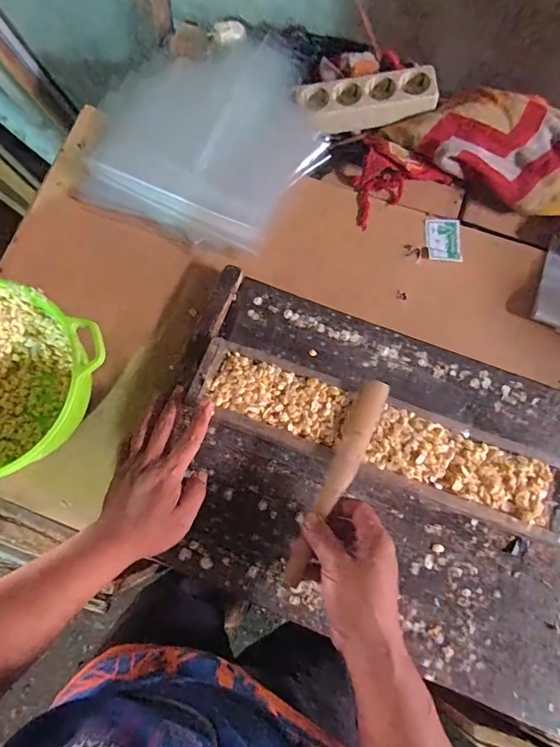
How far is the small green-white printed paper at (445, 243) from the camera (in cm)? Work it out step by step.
Opposite edges: (443, 219), (444, 261)
Physical span ≈ 5.8 cm
Span in the image = √((444 - 443)² + (261 - 219)²) = 42 px
Focal length ≈ 440 px
Depth = focal length · physical span / span in the image = 440 · 5.8 / 42 = 60.8 cm
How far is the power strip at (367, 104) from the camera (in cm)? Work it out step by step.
Opposite edges: (306, 113), (439, 89)
Physical span ≈ 18.3 cm
Span in the image = √((439 - 306)² + (113 - 89)²) = 135 px
Depth = focal length · physical span / span in the image = 440 · 18.3 / 135 = 59.6 cm
